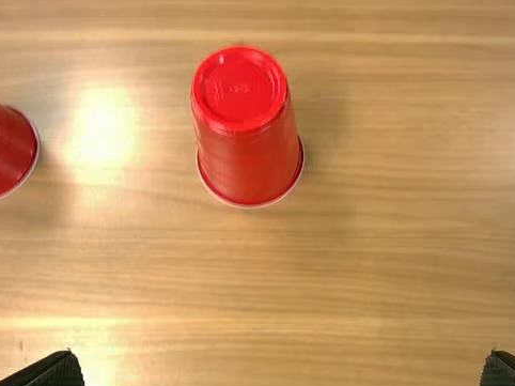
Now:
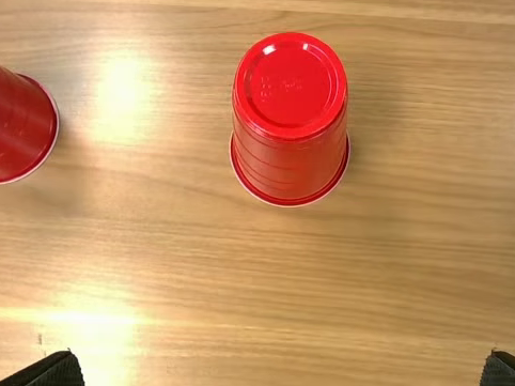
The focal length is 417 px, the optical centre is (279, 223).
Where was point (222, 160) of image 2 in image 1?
[190, 171]
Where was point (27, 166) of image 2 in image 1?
[9, 185]
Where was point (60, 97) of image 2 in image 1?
[40, 123]
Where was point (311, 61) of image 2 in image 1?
[255, 68]
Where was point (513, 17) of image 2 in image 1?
[438, 37]
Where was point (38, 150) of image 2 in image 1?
[20, 170]
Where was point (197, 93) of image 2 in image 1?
[165, 113]
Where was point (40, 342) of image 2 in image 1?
[21, 349]
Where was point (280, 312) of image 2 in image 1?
[249, 304]
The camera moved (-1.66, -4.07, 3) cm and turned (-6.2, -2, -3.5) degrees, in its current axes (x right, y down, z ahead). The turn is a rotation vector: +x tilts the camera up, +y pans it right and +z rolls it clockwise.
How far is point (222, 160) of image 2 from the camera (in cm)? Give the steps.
Match in image 1: (190, 171)
Lens distortion: small
With the camera's turn undone = (190, 171) rotated by (6.2, 2, 3.5) degrees = (208, 120)
Disparity in y = 120 - 160 = -40 px
Pixels from centre = 120 - 223 = -103 px
Depth = (focal length * move down - pixels from centre * move ahead) / disparity = (417 * (-4.07) - (-103) * 3) / (-40) = (-1697.19 - (-309)) / (-40) = -1388.19 / (-40) = 34.7 cm
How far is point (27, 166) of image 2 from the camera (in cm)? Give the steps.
Match in image 1: (9, 185)
Lens distortion: small
With the camera's turn undone = (9, 185) rotated by (6.2, 2, 3.5) degrees = (29, 124)
Disparity in y = 124 - 166 = -42 px
Pixels from centre = 124 - 223 = -99 px
Depth = (focal length * move down - pixels from centre * move ahead) / disparity = (417 * (-4.07) - (-99) * 3) / (-42) = (-1697.19 - (-297)) / (-42) = -1400.19 / (-42) = 33.3 cm
